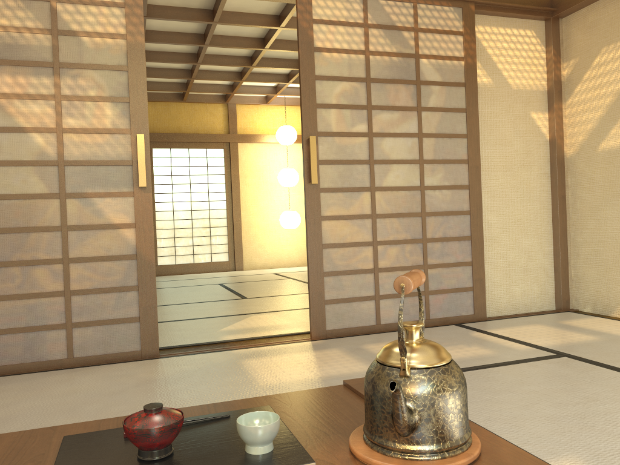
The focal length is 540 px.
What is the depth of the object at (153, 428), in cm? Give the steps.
Edges: (122, 423), (183, 423)
True span ≈ 10.2 cm
Span in pixels = 183 − 122 = 61 px
Depth = focal length × true span / span in pixels = 540 × 10.2 / 61 = 90.3 cm
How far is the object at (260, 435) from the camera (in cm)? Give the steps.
Edges: (257, 411), (257, 454)
True span ≈ 7.4 cm
Span in pixels = 454 − 411 = 43 px
Depth = focal length × true span / span in pixels = 540 × 7.4 / 43 = 92.9 cm
